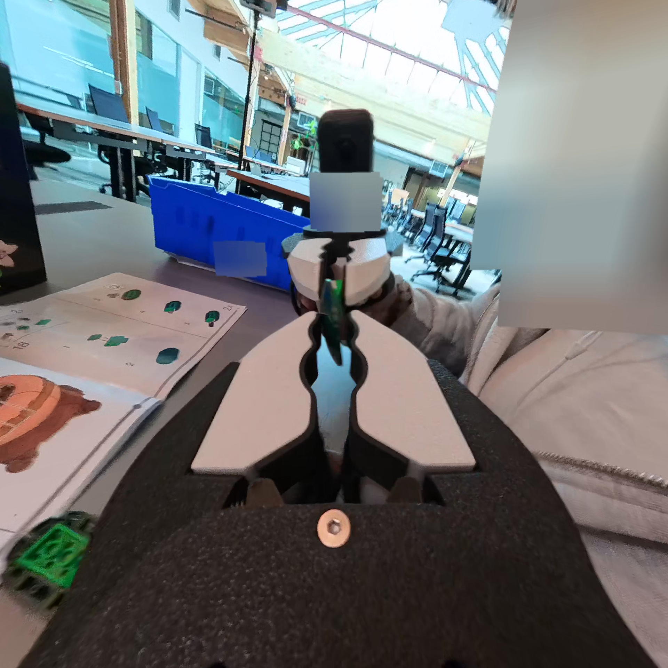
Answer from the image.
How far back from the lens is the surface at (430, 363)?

9.4 centimeters or so.

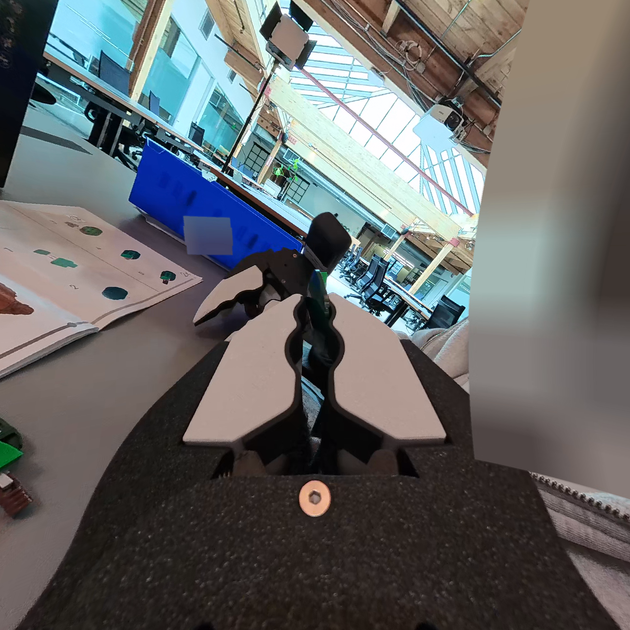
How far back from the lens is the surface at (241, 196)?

184.4 centimeters or so.

